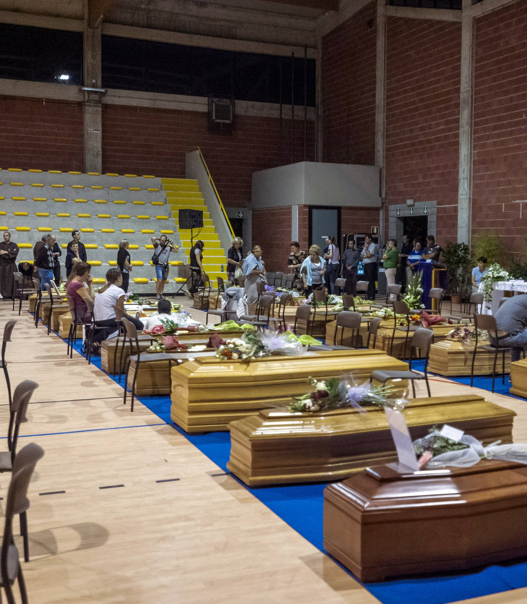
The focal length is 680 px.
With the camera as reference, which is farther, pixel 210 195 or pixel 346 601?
pixel 210 195

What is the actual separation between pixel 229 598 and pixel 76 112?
59.7 ft

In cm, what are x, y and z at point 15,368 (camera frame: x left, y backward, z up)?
(272, -748, -72)

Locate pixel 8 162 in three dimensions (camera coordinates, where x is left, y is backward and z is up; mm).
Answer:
(6848, -18359, 3739)

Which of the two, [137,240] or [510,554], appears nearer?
[510,554]

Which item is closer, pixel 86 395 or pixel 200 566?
pixel 200 566

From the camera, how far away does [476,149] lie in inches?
574

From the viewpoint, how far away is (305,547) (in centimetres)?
307

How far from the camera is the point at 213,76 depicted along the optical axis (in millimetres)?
20219

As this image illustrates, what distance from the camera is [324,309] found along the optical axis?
10492 mm

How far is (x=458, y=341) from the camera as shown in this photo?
25.5 ft

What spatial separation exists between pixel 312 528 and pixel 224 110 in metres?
18.1

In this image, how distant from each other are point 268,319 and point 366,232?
1064cm

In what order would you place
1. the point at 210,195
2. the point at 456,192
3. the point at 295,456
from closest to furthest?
the point at 295,456, the point at 456,192, the point at 210,195

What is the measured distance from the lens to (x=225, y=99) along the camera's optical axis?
20125 mm

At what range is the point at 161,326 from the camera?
7418mm

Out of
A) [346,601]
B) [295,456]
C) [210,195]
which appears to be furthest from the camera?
[210,195]

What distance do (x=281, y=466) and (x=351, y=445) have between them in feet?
1.43

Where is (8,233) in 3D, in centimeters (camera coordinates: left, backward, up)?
(551, -1478, 148)

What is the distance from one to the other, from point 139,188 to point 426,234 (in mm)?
7973

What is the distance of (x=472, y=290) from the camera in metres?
14.2

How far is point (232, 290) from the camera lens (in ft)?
30.9

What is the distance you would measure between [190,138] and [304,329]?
463 inches
